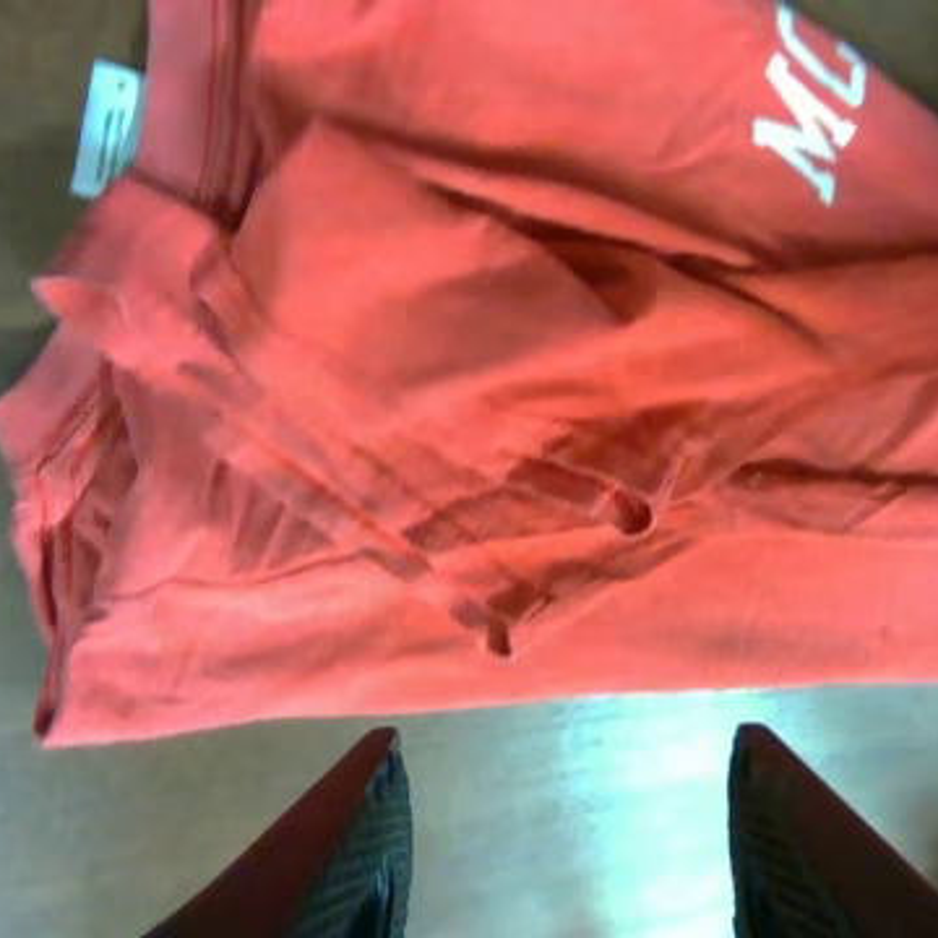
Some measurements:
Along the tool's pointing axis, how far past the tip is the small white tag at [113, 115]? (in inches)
6.4
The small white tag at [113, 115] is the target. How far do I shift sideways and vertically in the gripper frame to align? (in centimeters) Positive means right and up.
[-11.8, 5.9]
